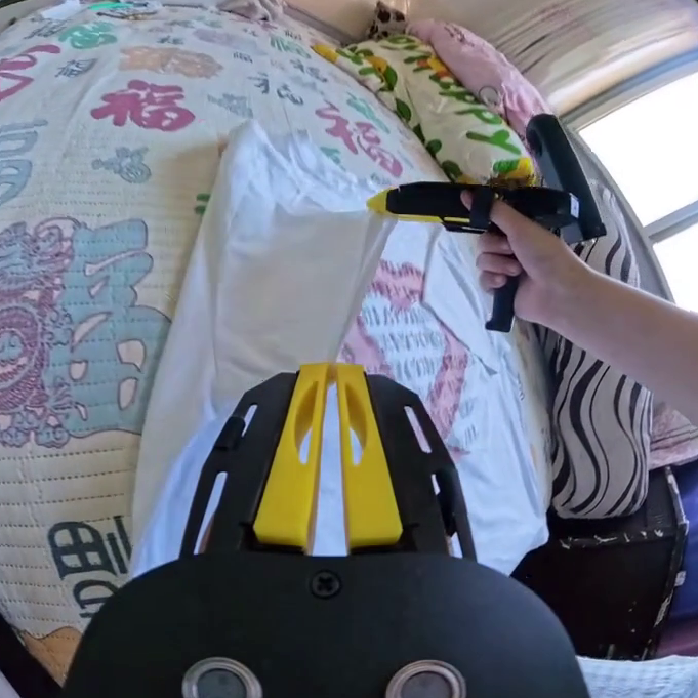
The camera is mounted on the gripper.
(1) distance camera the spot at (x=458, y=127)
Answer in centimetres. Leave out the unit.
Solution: 68.5
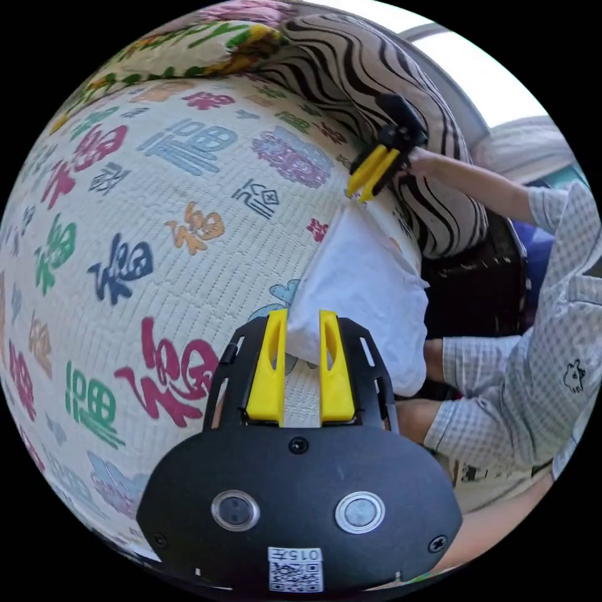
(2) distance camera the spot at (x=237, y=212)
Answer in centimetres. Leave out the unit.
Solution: 19.4
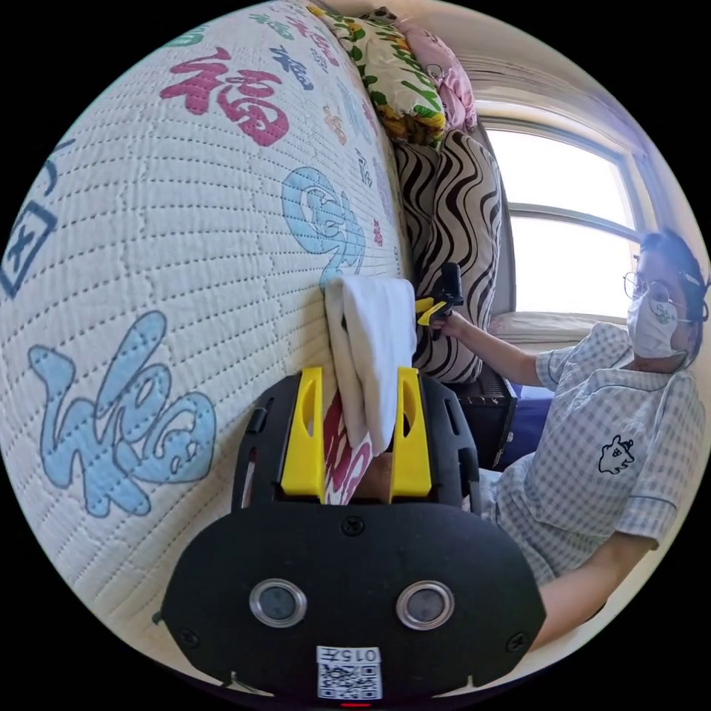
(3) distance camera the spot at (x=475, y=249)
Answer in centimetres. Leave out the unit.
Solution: 52.4
